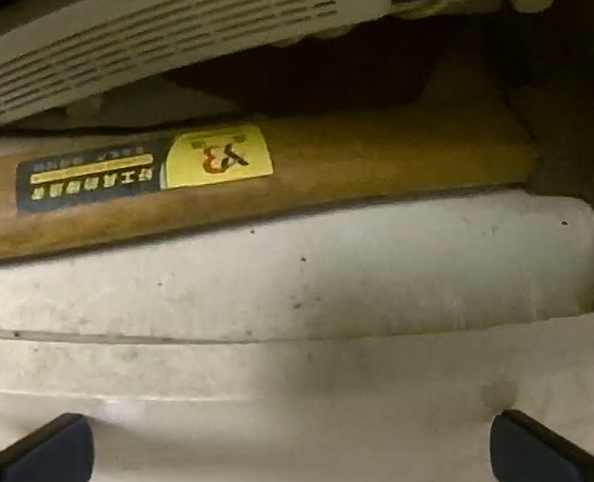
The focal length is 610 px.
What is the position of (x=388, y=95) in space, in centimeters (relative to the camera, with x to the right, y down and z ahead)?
(2.8, -4.5, 18.2)

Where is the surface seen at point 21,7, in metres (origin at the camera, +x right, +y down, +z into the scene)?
(-0.077, -0.067, 0.152)

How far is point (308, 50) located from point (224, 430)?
11.7 cm

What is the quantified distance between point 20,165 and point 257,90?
74mm

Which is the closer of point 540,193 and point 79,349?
point 79,349

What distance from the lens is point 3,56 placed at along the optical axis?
159 mm

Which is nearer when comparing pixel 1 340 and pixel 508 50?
pixel 1 340

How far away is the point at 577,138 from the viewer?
0.176 meters

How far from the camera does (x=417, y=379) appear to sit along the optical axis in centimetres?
13.7

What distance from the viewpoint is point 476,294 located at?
0.533 feet

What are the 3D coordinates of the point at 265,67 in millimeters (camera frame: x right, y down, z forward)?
(-10, -54, 184)

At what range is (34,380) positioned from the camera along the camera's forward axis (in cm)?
13.7

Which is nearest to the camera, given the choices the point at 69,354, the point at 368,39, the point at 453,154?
the point at 69,354

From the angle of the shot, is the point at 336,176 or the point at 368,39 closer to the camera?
the point at 336,176

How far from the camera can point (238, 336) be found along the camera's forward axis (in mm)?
150

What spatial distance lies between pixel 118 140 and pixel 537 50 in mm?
149

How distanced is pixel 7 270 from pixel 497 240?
0.452 feet

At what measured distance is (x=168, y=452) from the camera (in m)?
0.156

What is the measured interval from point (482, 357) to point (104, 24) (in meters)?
0.129

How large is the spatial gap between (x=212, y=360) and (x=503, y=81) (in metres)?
0.133

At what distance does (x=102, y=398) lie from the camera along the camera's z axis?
136 mm

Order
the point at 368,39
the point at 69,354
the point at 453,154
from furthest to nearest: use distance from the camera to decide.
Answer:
the point at 368,39, the point at 453,154, the point at 69,354

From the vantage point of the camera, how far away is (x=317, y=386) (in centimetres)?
13.7
